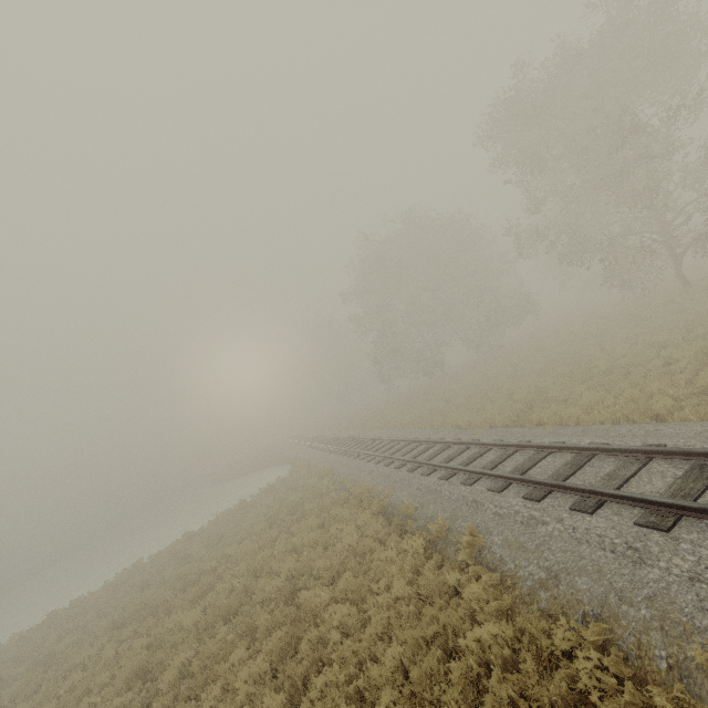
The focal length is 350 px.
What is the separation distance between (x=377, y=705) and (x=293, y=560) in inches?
245

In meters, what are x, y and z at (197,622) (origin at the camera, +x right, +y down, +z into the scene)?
(-4.70, 8.06, 10.63)

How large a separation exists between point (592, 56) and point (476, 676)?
90.4 ft

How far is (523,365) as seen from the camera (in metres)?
23.7

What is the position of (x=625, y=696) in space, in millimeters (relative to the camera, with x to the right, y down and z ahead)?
(2982, 3759, 3887)

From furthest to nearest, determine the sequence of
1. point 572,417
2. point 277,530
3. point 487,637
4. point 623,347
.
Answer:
point 623,347 > point 277,530 > point 572,417 > point 487,637

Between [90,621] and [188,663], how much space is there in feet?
39.4

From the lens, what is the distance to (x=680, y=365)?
11398 mm

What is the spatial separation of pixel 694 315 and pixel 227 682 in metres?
21.2

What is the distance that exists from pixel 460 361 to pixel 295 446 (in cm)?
2350

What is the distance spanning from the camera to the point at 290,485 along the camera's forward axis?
2295cm

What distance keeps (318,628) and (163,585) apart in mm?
11881

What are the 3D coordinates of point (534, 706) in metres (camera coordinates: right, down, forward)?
(2.14, 4.17, 4.19)

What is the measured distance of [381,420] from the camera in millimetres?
31344

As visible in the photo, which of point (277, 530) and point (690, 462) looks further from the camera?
point (277, 530)

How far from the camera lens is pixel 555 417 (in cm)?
1243

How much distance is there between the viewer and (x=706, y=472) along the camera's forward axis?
590 cm

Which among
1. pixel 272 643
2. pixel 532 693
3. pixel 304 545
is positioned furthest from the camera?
pixel 304 545

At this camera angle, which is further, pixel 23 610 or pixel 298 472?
pixel 23 610

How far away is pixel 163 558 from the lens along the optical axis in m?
21.0

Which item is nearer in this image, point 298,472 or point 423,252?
point 298,472
